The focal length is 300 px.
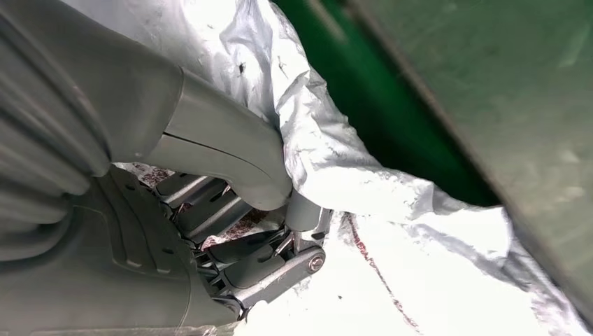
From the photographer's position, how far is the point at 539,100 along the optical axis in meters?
0.122

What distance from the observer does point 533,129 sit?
0.127m

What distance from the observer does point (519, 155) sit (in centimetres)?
13.4
